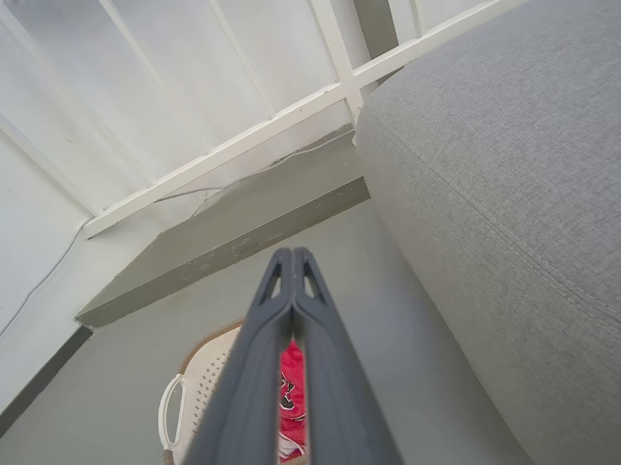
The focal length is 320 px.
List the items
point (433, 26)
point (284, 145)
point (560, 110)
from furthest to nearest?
1. point (284, 145)
2. point (433, 26)
3. point (560, 110)

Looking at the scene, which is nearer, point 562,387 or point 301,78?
point 562,387

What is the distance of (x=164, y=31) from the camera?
825mm

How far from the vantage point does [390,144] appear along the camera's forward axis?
39.9 centimetres

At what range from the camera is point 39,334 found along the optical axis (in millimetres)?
811

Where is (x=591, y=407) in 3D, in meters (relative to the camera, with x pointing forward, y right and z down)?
(0.193, 0.165, 0.103)

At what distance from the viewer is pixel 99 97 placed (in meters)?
0.85

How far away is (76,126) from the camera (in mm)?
814

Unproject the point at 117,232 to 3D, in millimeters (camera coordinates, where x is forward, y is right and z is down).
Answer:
(940, -605, 2)

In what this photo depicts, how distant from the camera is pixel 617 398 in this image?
0.18 meters

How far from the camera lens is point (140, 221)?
0.99 m

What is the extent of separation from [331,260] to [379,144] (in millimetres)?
353

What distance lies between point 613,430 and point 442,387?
30.2 cm

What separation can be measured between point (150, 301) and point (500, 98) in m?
0.93

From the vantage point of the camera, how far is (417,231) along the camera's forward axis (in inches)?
13.93

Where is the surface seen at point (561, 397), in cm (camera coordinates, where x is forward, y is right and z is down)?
(21.0, 16.0, 10.6)

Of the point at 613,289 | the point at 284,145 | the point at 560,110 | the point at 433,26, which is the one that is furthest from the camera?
the point at 284,145

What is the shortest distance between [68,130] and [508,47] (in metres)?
0.99

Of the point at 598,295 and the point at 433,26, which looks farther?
the point at 433,26

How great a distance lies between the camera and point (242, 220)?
880 mm

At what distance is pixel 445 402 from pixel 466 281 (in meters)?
0.27

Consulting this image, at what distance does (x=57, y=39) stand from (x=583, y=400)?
1.17 meters

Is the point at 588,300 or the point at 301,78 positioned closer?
the point at 588,300
